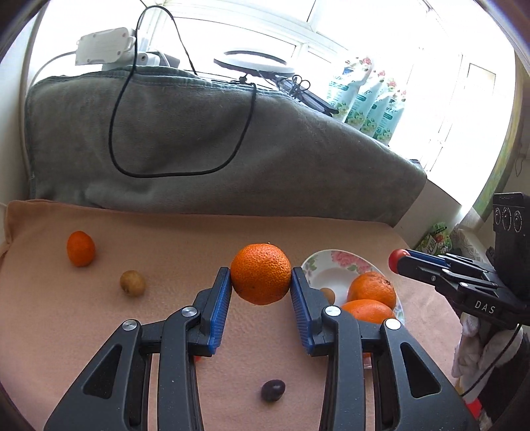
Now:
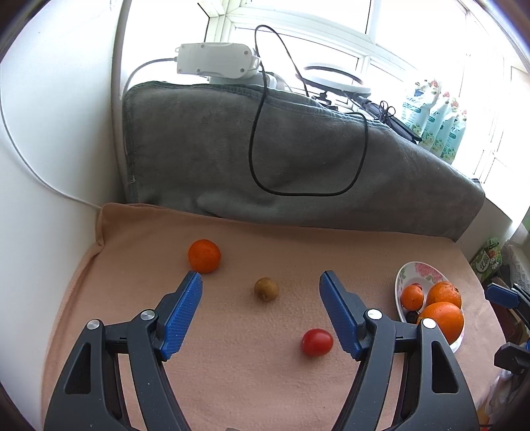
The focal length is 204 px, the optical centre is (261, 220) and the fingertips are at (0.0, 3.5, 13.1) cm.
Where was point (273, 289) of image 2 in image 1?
[134, 283]
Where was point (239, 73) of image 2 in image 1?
[116, 56]
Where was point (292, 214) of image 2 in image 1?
[168, 199]
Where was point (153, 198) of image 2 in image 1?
[48, 193]
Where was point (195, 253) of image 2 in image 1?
[70, 245]
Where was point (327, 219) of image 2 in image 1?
[210, 203]
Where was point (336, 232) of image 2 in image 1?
[229, 218]
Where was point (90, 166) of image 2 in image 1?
out of view
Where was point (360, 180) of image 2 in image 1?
[245, 155]
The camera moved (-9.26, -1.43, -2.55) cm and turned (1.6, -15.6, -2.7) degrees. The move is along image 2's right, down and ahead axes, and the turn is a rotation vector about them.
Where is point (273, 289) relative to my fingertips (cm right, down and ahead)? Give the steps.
Match in image 1: (134, 283)
Lens distortion: too large to triangulate
Depth by eye ≈ 21.8 cm
Right of the camera ≈ 1.3 cm
Down from the camera ≈ 7.7 cm
Offset = (right, down, depth) - fingertips = (1.3, 7.7, 21.8) - (0.0, 3.5, 13.1) = (1.3, 4.2, 8.7) cm
Between the fingers? no
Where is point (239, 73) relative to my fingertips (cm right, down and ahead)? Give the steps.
Match in image 1: (116, 56)
Lens distortion: too large to triangulate
Depth by eye ≈ 20.4 cm
Right of the camera ≈ -2.7 cm
Down from the camera ≈ -18.3 cm
Offset = (right, down, depth) - fingertips = (-2.7, -18.3, 20.4) - (0.0, 3.5, 13.1) = (-2.7, -21.8, 7.3) cm
Between the fingers? no
